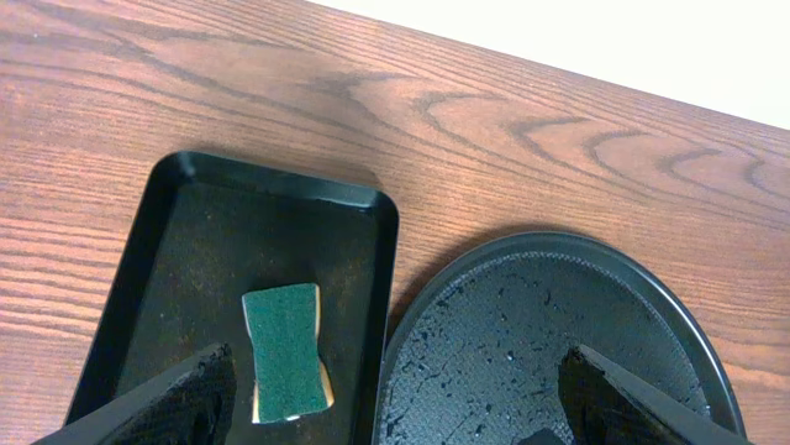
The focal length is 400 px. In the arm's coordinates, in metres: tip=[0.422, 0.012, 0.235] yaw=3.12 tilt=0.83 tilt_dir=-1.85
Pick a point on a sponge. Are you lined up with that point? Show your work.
Sponge: pixel (291, 394)
Spot straight below the gripper: (315, 364)
Error right in the image ≈ -0.016 m
Error up in the image ≈ -0.020 m
Image right, in the arm's axes = (cos(yaw), sin(yaw)) = (cos(3.12), sin(3.12)) = (-1.000, 0.022)
Image up, in the arm's axes = (-sin(yaw), cos(yaw)) = (-0.022, -1.000)
Move = error right × image right + error up × image up = -0.016 × (-1.000, 0.022) + (-0.020) × (-0.022, -1.000) = (0.016, 0.020) m
Target = tip + move = (0.422, 0.012) + (0.016, 0.020) = (0.438, 0.032) m
Distance to move = √(0.016² + 0.020²) = 0.026 m
Lined up (within 0.02 m)? 0.026 ≥ 0.02, so no
